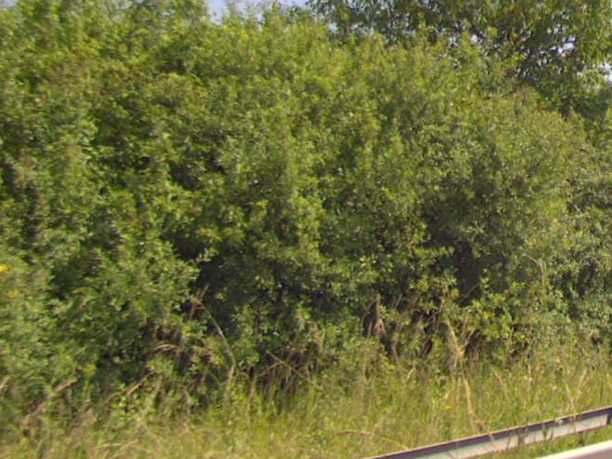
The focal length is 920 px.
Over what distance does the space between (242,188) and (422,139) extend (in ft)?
4.13

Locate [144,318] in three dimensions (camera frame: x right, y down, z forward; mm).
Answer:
(-971, 534, 6194)

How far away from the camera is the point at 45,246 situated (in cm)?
674

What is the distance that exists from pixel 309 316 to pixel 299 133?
1203 millimetres

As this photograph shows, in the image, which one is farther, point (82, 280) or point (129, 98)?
point (129, 98)

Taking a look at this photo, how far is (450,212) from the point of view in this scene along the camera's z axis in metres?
7.06

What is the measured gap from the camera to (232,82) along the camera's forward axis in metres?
7.06

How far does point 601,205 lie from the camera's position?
28.2ft

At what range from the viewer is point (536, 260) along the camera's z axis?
23.3 ft

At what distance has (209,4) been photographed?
338 inches

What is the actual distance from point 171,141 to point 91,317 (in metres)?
1.41

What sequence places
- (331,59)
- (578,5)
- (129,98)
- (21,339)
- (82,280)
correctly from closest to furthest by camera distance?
(21,339) → (82,280) → (129,98) → (331,59) → (578,5)

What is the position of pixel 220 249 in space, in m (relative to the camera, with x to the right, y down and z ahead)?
(-0.54, 0.13, 6.40)

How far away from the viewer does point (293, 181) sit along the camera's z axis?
624 cm

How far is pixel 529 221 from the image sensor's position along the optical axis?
747 cm

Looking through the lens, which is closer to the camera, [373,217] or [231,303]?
[231,303]

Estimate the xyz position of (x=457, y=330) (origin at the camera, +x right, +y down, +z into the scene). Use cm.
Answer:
(124, 80, 753)

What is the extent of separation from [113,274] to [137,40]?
207cm

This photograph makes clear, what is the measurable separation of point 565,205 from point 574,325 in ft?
4.97

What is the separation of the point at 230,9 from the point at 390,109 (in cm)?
234

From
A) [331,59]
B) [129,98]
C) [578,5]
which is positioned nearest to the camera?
[129,98]

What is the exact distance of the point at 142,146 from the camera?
665 centimetres

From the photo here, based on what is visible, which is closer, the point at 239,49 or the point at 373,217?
the point at 373,217
